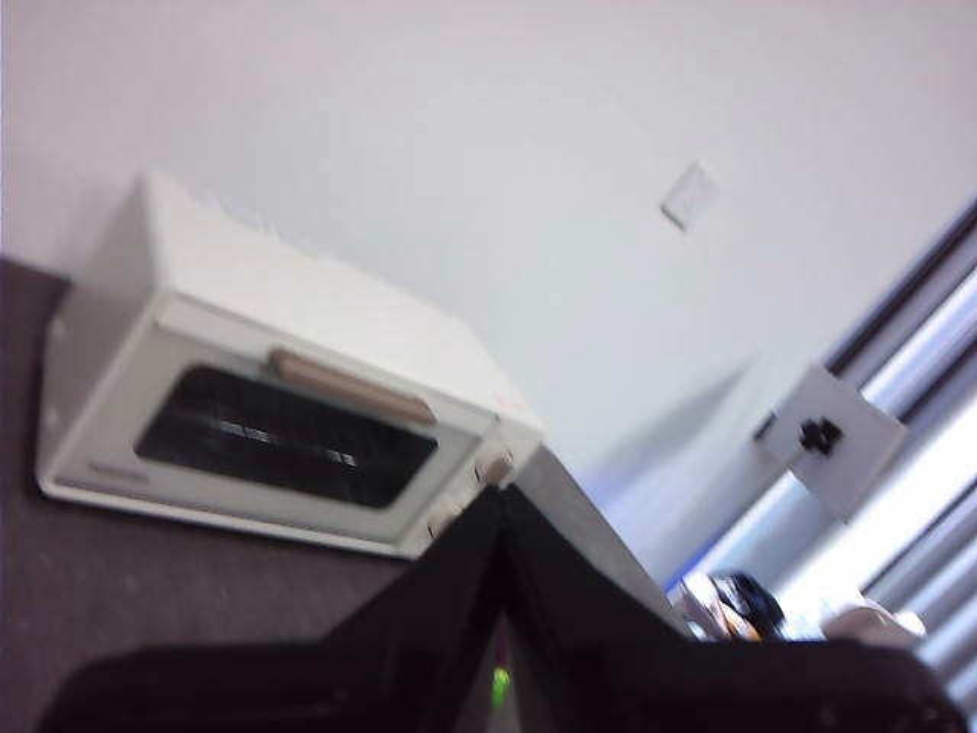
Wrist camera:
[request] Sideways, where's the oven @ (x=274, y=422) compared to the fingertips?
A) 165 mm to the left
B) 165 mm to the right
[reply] A) 165 mm to the left
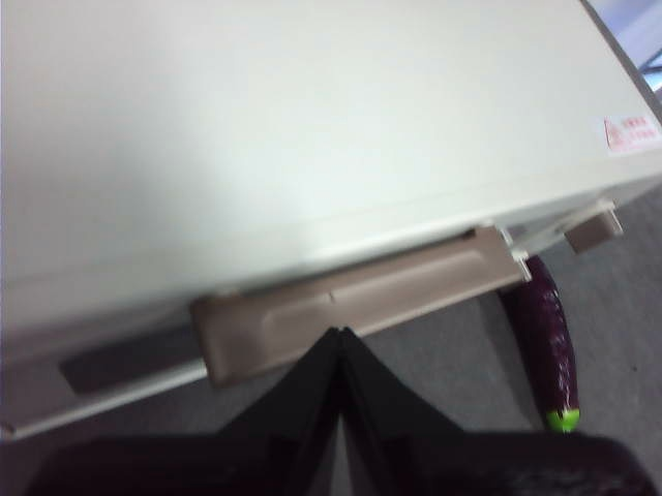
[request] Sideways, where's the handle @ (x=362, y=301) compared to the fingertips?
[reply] 8 mm to the right
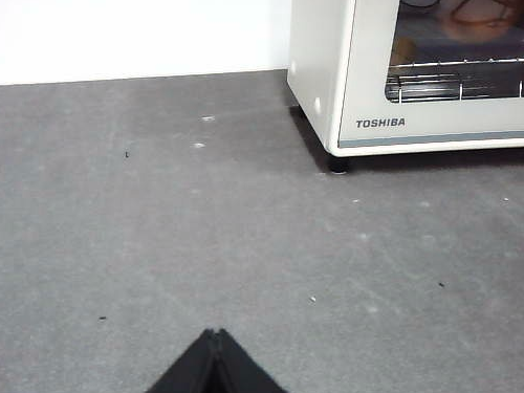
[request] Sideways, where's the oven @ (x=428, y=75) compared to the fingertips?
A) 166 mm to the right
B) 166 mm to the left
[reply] A) 166 mm to the right
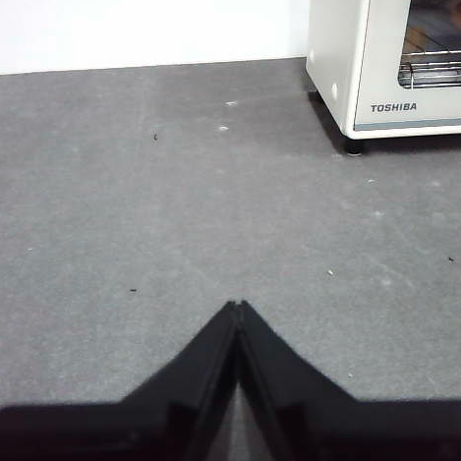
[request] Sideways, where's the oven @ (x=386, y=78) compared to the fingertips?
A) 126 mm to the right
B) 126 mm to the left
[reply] A) 126 mm to the right
